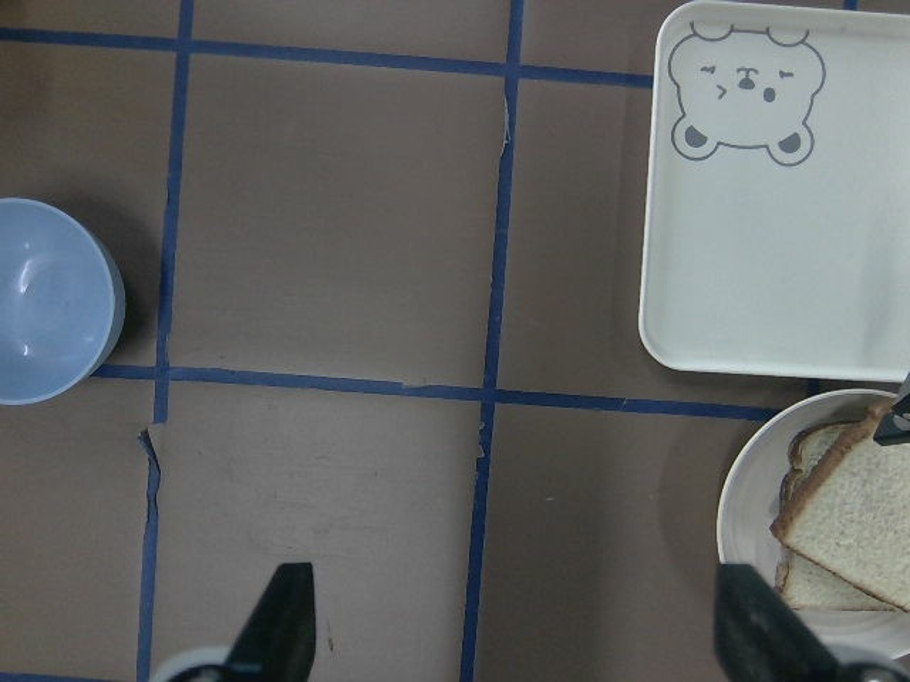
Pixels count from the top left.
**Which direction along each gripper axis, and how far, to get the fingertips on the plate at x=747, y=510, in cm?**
The TCP reaches the plate at x=747, y=510 after a tool-frame translation of 20.1 cm to the right, 10.1 cm down and 31.7 cm forward.

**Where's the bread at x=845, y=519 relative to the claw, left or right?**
The bread at x=845, y=519? right.

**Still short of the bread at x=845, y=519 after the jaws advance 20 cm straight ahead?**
Yes.

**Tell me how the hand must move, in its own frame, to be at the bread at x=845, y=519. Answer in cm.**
It's 26.0 cm to the right, 9.9 cm down and 29.4 cm forward in the gripper's frame.

